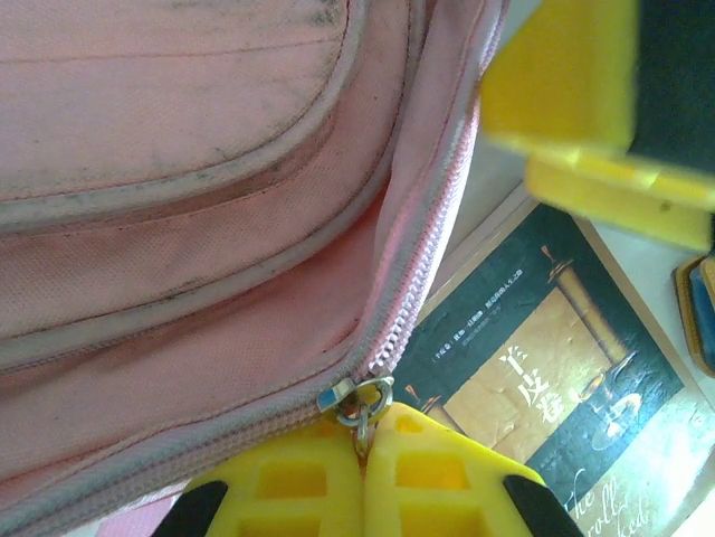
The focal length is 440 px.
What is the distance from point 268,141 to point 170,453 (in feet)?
0.286

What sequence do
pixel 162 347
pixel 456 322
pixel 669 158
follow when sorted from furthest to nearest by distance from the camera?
1. pixel 456 322
2. pixel 162 347
3. pixel 669 158

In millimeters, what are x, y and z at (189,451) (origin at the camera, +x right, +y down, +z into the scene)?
(-29, 31, 74)

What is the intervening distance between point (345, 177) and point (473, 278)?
0.090 m

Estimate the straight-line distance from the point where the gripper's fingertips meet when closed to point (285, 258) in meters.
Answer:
0.058

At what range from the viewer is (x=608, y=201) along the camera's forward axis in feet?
0.486

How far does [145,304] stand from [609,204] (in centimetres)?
15.1

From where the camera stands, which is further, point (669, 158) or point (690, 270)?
point (690, 270)

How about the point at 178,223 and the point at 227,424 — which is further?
the point at 178,223

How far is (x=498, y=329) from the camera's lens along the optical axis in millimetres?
207

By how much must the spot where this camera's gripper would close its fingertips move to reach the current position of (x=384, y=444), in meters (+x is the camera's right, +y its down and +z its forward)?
(0.003, -0.005, -0.020)

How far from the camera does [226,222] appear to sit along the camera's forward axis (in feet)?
0.423

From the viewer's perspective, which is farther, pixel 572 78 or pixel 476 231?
pixel 476 231

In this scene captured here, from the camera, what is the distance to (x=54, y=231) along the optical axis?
115 mm

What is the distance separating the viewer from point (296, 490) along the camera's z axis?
0.070 m

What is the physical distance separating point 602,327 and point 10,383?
0.244 metres

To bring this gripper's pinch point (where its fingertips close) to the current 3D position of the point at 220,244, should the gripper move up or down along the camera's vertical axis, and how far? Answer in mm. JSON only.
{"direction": "up", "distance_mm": 42}

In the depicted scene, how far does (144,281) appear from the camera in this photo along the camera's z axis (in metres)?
0.121

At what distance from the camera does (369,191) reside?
0.454 feet

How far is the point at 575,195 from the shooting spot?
0.508ft

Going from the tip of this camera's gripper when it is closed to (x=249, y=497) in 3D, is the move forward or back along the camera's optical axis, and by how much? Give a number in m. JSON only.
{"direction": "back", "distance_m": 0.033}

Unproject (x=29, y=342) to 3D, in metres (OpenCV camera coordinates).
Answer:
(-0.086, 0.020, 0.114)

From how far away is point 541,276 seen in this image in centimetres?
21.1

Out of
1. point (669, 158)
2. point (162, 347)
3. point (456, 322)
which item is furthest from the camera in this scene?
point (456, 322)

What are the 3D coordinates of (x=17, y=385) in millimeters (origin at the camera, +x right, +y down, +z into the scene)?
(-89, 31, 114)

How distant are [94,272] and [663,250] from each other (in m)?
0.285
